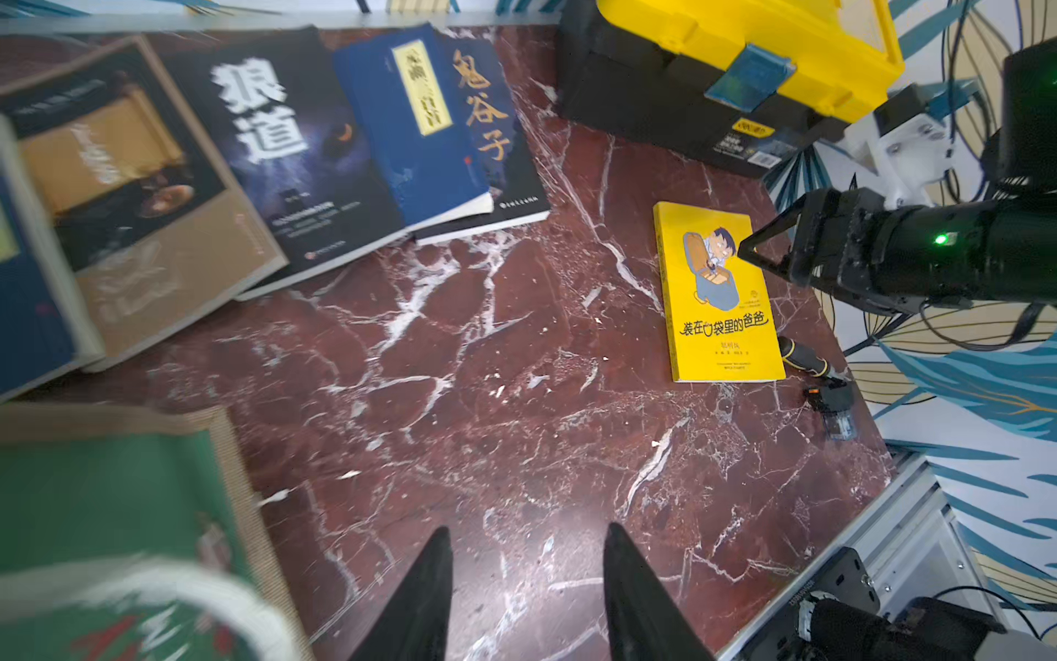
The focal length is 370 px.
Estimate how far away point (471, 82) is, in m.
0.406
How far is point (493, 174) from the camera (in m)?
0.391
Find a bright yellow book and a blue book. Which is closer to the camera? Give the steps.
Bright yellow book: pixel (717, 304), depth ≈ 45.3 cm
Blue book: pixel (398, 76), depth ≈ 36.2 cm
Depths: 36.2 < 45.3
Closer: blue book
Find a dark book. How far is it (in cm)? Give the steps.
Position in the image: (262, 90)
Endpoints: (253, 40), (323, 271)
Size in the image = √((323 - 253)² + (271 - 40)²) = 241 px
True size ≈ 21.4 cm
Distance from the camera = focal length × true size / size in the image = 370 × 21.4 / 241 = 32.9 cm
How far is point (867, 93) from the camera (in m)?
0.402
